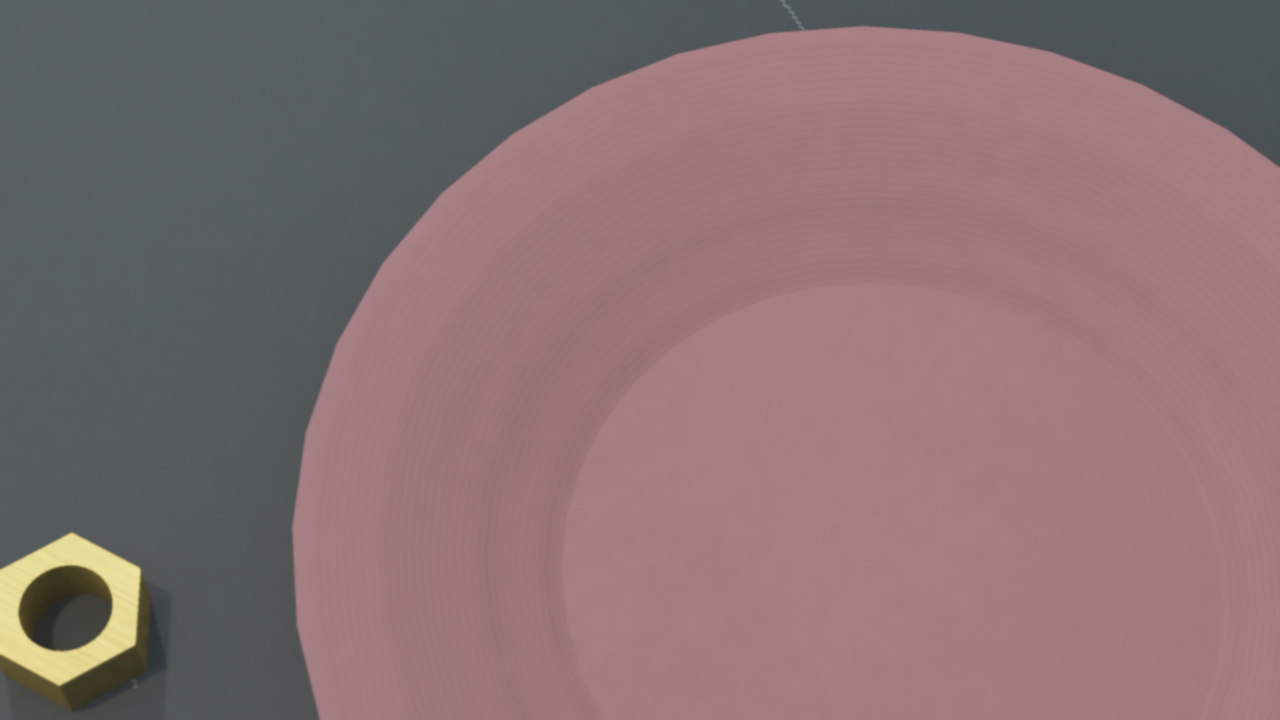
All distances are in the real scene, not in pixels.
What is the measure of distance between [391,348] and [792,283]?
62mm

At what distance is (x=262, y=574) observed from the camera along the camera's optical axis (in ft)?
1.13

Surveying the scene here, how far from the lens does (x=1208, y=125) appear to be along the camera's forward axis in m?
0.36

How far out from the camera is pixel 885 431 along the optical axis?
352 millimetres

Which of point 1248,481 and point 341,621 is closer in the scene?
point 341,621

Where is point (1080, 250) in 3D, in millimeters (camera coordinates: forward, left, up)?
(362, -65, 16)

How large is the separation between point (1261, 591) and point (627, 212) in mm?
105

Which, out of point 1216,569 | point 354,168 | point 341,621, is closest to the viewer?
point 341,621

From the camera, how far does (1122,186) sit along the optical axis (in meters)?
0.36

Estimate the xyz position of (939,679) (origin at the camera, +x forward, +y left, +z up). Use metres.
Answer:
(0.334, -0.041, -0.044)

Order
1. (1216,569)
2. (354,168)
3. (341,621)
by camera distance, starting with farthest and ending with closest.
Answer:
(354,168)
(1216,569)
(341,621)

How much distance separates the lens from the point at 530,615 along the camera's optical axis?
334mm

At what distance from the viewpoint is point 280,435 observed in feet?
1.16

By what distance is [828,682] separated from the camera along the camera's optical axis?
0.33 m

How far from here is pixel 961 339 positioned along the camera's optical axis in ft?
1.18

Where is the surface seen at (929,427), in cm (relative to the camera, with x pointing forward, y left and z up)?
(35.3, -4.2, -1.0)

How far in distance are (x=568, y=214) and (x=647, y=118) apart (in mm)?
19

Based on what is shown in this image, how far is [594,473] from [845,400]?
3.8cm

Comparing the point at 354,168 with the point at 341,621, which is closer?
the point at 341,621

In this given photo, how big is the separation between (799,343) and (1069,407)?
40 millimetres

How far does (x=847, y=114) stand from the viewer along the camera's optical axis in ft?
1.20

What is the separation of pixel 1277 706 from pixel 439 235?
133 mm

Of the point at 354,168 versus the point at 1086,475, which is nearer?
the point at 1086,475
